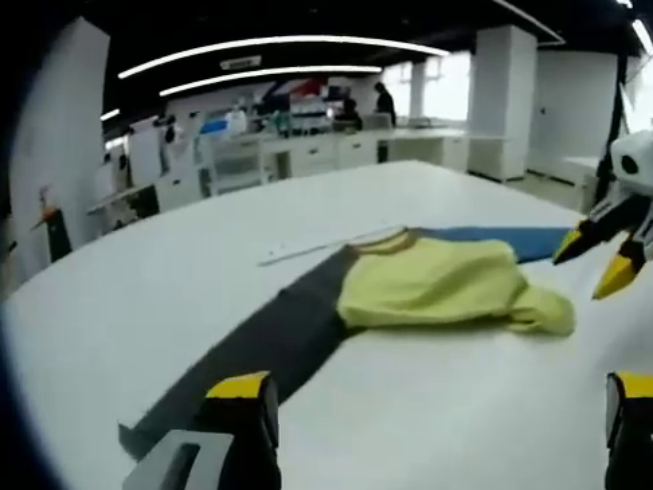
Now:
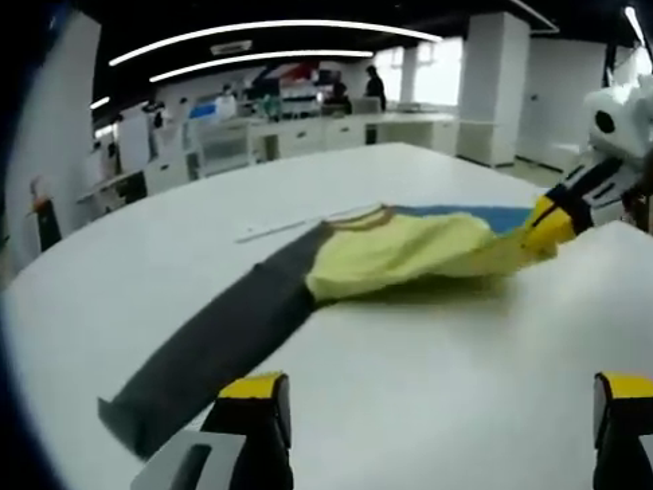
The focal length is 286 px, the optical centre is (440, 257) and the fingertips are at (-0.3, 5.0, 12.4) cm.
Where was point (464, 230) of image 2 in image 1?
[491, 255]
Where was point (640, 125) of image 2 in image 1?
out of view
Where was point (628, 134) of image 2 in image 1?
[649, 173]
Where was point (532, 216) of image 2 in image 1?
[562, 246]
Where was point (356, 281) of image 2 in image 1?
[387, 308]
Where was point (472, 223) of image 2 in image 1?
[498, 248]
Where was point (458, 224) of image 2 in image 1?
[485, 250]
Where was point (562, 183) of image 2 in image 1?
[590, 217]
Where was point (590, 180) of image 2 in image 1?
[617, 216]
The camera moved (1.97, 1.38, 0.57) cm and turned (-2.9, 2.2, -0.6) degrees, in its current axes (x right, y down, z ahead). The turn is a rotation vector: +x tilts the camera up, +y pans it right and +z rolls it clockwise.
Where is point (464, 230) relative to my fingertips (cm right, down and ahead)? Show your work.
In image 1: (491, 255)
Lens distortion: small
With the camera's turn undone = (491, 255) rotated by (2.9, -2.2, 0.6) degrees = (480, 241)
Parallax in x = 480 - 464 = 16 px
Pixels from centre = 480 - 440 = 40 px
Depth = (focal length * move right - pixels from centre * move ahead) / parallax = (286 * 1.97 - 40 * 0.57) / 16 = (563.42 - 22.8) / 16 = 540.62 / 16 = 33.8 cm
Right of the camera = (x - centre x) * depth / focal length = (464 - 440) * 33.8 / 286 = 2.8 cm
Down from the camera = (y - centre y) * depth / focal length = (230 - 257) * 33.8 / 286 = -3.2 cm
From the fingertips = (right, down, depth) - fingertips = (2.8, -3.2, 33.8) - (-0.3, 5.0, 12.4) = (3.1, -8.2, 21.4) cm
Is that point where the fingertips would close? no
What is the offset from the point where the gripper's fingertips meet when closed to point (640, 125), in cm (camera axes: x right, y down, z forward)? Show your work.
In image 1: out of view, so can't triangulate
Depth ≈ 17.8 cm
Right of the camera ≈ 16.8 cm
Down from the camera ≈ -11.1 cm
From the fingertips = (right, down, depth) - fingertips = (16.8, -11.1, 17.8) - (-0.3, 5.0, 12.4) = (17.1, -16.1, 5.4) cm
Is that point where the fingertips would close? no
